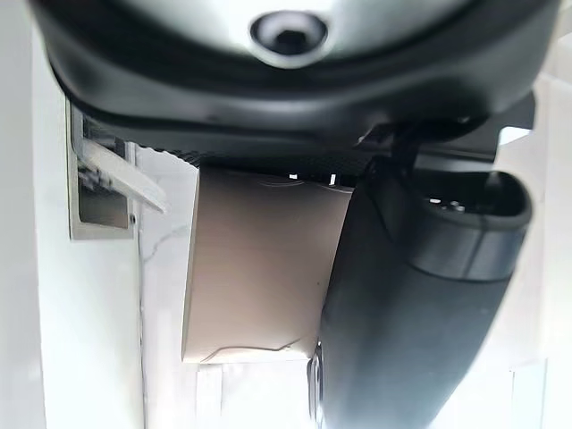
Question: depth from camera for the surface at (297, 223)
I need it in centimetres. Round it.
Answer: approx. 10 cm

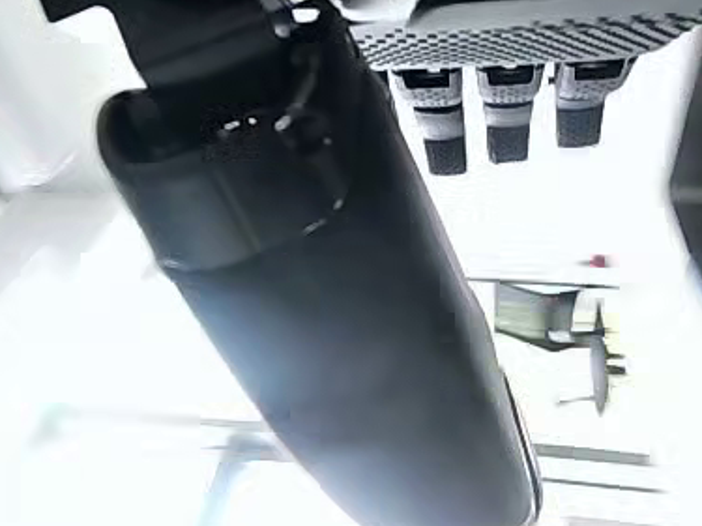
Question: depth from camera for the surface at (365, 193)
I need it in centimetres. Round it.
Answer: approx. 6 cm

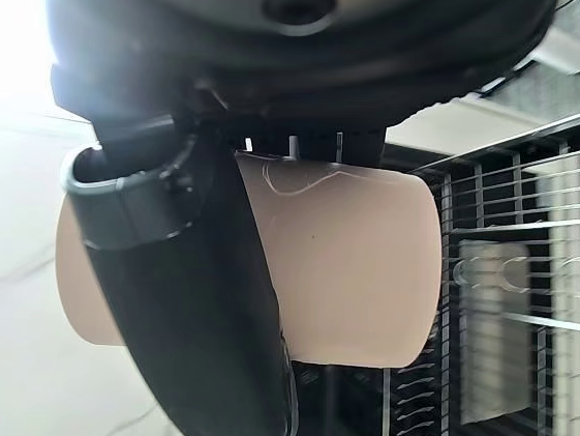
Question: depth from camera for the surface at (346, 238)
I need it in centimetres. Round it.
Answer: approx. 9 cm

